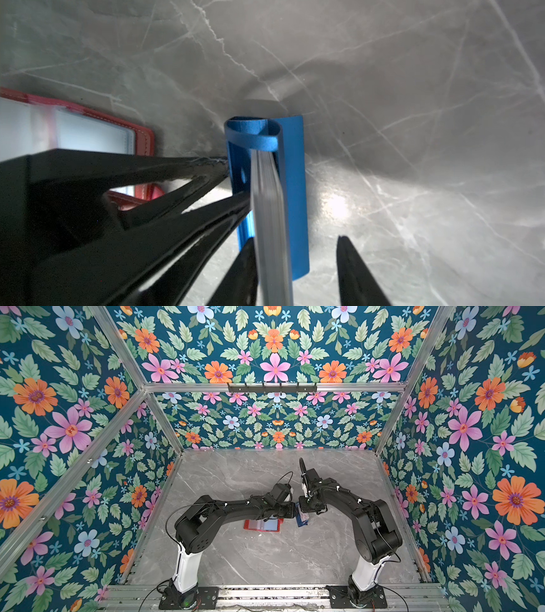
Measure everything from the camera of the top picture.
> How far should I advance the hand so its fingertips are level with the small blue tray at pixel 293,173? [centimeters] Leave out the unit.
4.0
